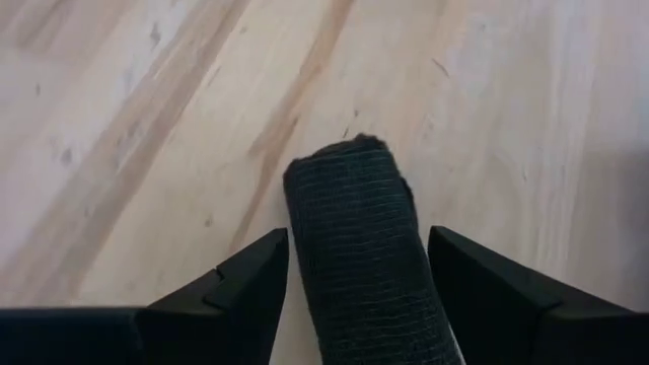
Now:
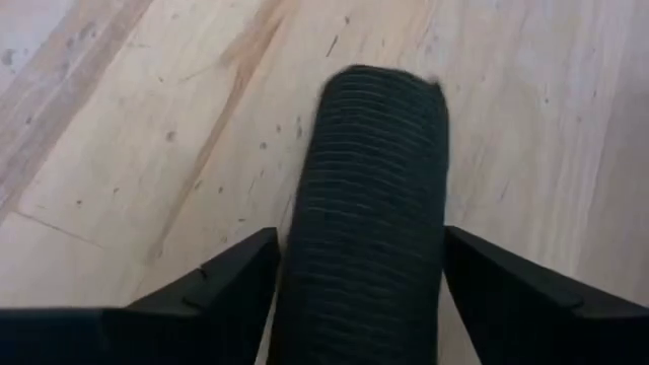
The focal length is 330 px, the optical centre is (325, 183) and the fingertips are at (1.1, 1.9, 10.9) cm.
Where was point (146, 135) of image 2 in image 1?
[187, 223]
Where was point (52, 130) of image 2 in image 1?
[106, 224]
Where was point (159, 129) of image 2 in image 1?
[199, 217]
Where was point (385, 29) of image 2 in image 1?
[388, 121]
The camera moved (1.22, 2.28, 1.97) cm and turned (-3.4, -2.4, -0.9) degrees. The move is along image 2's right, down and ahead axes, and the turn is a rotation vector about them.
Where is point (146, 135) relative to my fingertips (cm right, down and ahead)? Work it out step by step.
Same point in image 1: (187, 223)
Lens distortion: small
Corrected for the turn = (187, 223) rotated by (3.4, 2.4, 0.9) degrees = (203, 201)
Disparity in y = 201 - 135 = 66 px
Pixels from centre = 201 - 183 = 18 px
Depth = (focal length · move down - pixels from centre · move ahead) / disparity = (330 · 2.28 - 18 · 1.97) / 66 = (752.4 - 35.46) / 66 = 716.94 / 66 = 10.9 cm
Right of the camera = (x - centre x) · depth / focal length = (146 - 325) · 10.9 / 330 = -5.9 cm
Down from the camera = (y - centre y) · depth / focal length = (135 - 183) · 10.9 / 330 = -1.6 cm
Offset = (right, down, depth) - fingertips = (-5.9, -1.6, 10.9) - (1.1, 1.9, 10.9) = (-7.0, -3.5, 0.0) cm
Is that point where the fingertips would close? no
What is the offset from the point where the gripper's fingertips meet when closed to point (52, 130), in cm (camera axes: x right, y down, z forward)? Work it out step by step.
Same point in image 1: (106, 224)
Lens distortion: small
Corrected for the turn = (106, 224) rotated by (3.4, 2.4, 0.9) degrees = (126, 200)
Disparity in x = 126 - 52 = 74 px
Pixels from centre = 126 - 325 = -199 px
Depth = (focal length · move right - pixels from centre · move ahead) / disparity = (330 · 1.22 - (-199) · 1.97) / 74 = (402.6 - (-392.03)) / 74 = 794.63 / 74 = 10.7 cm
Right of the camera ≈ -9.0 cm
Down from the camera ≈ -1.8 cm
Offset = (right, down, depth) - fingertips = (-9.0, -1.8, 10.7) - (1.1, 1.9, 10.9) = (-10.1, -3.7, -0.2) cm
Is that point where the fingertips would close? no
